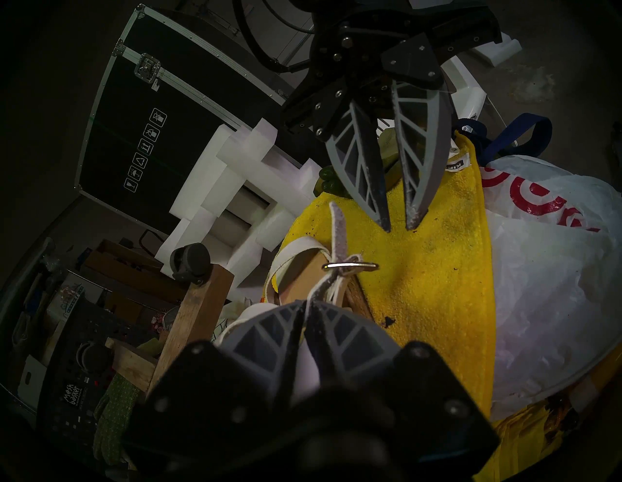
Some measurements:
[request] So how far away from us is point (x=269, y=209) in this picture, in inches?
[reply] That's 43.7 in.
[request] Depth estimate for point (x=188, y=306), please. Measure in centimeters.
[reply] 29.5 cm or so.
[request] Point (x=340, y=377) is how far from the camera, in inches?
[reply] Somewhere near 2.7 in.
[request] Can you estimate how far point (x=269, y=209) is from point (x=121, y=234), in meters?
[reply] Estimated: 2.558 m.
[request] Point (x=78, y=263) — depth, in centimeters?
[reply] 191.1 cm from the camera.
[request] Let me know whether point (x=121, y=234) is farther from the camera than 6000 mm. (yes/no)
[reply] No
